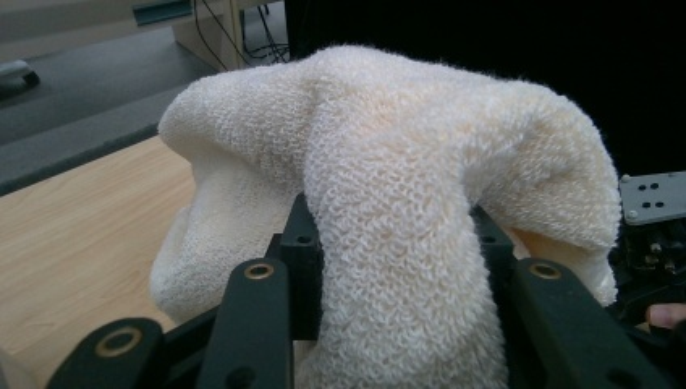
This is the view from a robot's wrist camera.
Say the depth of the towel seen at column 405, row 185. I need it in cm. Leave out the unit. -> 7.6
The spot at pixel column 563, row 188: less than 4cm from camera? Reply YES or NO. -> NO.
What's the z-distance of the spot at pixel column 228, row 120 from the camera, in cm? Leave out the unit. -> 12.0
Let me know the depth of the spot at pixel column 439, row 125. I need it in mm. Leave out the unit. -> 83
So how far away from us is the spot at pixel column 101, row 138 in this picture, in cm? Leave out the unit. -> 131.2
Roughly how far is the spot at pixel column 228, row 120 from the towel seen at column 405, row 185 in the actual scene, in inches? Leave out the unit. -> 2.8
